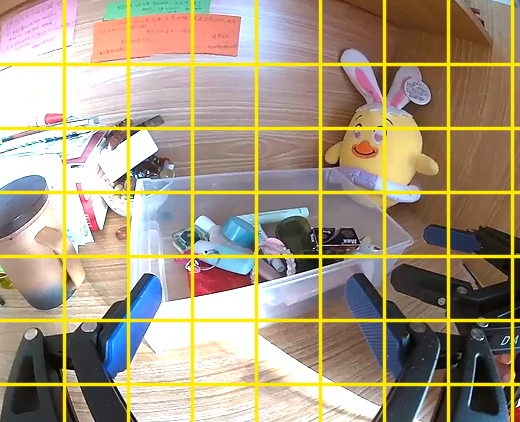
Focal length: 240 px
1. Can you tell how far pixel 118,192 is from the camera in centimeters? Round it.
25 cm from the camera.
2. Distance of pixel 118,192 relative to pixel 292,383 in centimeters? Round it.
Around 28 cm, point to point.
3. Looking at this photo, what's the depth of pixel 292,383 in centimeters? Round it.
Approximately 16 cm.
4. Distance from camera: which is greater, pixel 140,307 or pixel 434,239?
Farther: pixel 434,239
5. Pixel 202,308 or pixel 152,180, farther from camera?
The farther one is pixel 152,180.
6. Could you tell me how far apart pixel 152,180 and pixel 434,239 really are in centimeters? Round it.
Roughly 29 cm.
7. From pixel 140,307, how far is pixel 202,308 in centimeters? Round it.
Somewhere around 6 cm.
